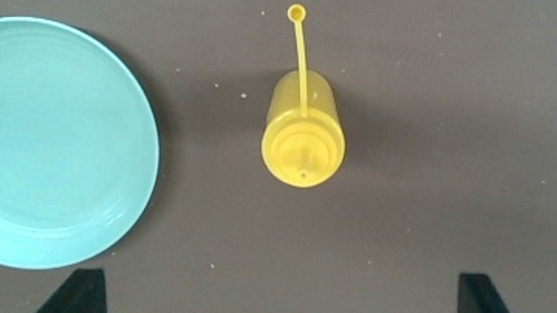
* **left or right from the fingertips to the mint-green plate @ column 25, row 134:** Left.
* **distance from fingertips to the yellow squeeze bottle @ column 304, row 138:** 17.3 cm.
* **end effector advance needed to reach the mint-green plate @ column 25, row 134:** 31.0 cm.
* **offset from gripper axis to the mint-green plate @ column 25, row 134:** 22.6 cm left, 2.9 cm down.
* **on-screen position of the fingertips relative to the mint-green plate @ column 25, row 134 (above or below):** Below.
